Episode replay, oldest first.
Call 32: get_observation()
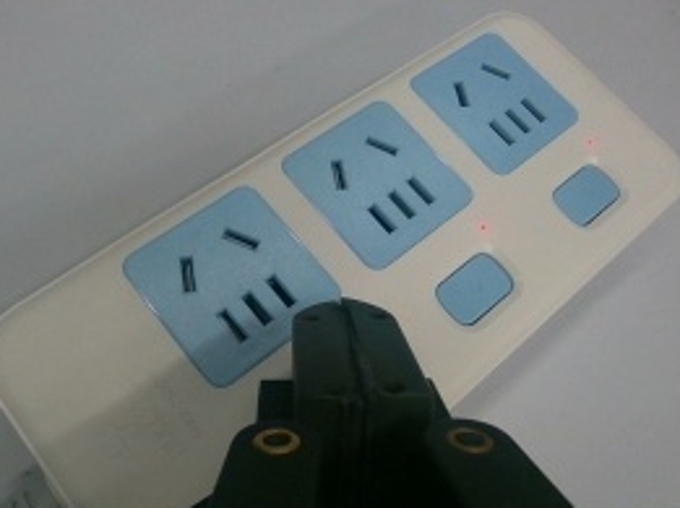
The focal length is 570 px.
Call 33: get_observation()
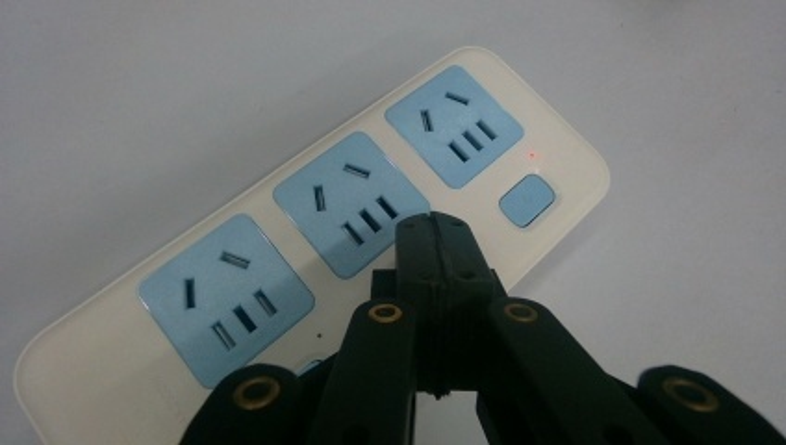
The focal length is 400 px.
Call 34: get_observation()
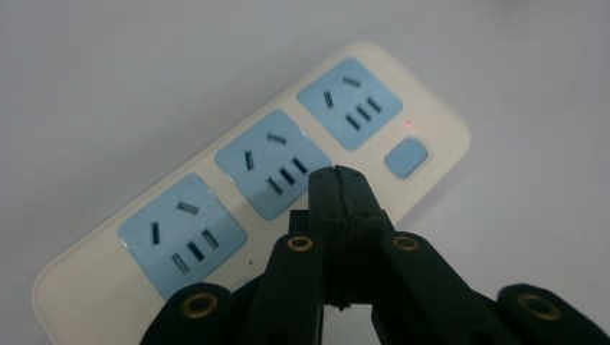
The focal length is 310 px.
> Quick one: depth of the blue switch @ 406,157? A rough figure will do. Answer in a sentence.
Measured from the camera, the blue switch @ 406,157 is 125 mm away.
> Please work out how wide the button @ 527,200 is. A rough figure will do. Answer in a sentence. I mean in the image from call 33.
The estimated width of the button @ 527,200 is 11 mm.
